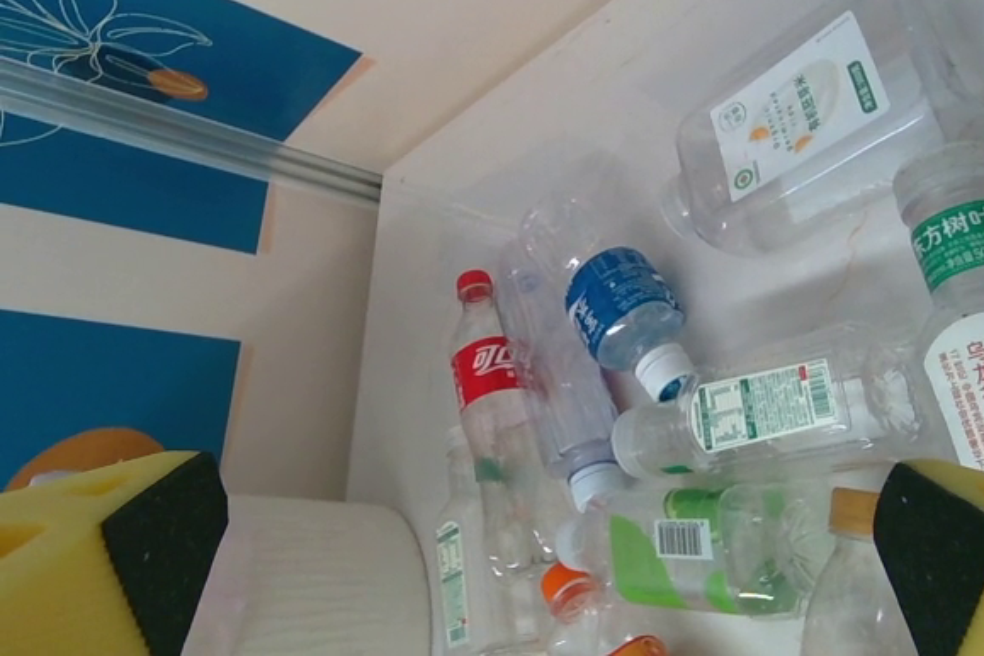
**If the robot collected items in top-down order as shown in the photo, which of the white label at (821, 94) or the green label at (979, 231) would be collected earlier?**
the white label

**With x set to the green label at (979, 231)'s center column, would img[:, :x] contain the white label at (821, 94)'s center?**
yes

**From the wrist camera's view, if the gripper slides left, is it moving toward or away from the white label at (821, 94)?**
away from

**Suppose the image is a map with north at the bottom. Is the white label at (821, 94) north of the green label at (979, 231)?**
no

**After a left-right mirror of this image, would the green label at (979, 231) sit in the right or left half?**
left

